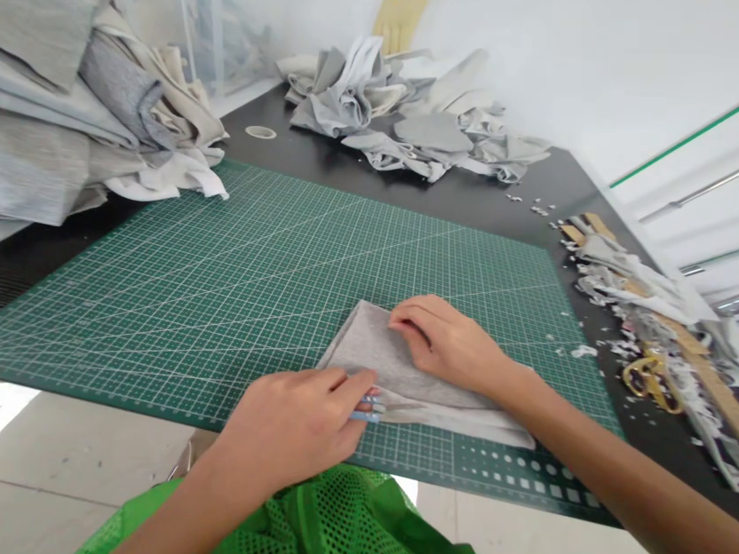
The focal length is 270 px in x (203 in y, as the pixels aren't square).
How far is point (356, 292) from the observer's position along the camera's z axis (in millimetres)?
329

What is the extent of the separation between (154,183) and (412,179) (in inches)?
18.79

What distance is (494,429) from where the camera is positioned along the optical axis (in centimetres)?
26.0

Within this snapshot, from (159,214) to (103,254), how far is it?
0.094m

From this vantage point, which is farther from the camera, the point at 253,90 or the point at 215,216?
the point at 253,90

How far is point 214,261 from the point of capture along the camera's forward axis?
28.6 cm

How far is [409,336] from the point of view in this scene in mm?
283

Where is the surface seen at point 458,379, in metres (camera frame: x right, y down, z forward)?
(0.076, 0.121, 0.257)

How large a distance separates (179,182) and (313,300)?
0.295 m

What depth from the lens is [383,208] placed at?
1.540 ft

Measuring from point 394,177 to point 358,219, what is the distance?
0.235m

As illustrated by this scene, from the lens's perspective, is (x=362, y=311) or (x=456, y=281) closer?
(x=362, y=311)

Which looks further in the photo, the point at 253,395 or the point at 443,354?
the point at 443,354

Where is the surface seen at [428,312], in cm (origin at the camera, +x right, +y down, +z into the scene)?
(5.3, 4.4, 27.0)

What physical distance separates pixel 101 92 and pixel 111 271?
25.4 cm

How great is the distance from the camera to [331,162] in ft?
2.072

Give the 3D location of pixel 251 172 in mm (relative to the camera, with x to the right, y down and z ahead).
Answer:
(-189, -222, 415)

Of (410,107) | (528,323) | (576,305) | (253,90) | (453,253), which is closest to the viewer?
(528,323)

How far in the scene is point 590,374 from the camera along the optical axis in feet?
1.242

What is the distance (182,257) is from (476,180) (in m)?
0.681

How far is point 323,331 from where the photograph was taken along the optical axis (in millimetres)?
278

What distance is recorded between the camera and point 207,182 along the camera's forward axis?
0.336 metres

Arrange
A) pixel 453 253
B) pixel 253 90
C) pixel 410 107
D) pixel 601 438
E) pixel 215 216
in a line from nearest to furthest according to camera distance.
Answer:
pixel 601 438
pixel 215 216
pixel 453 253
pixel 253 90
pixel 410 107
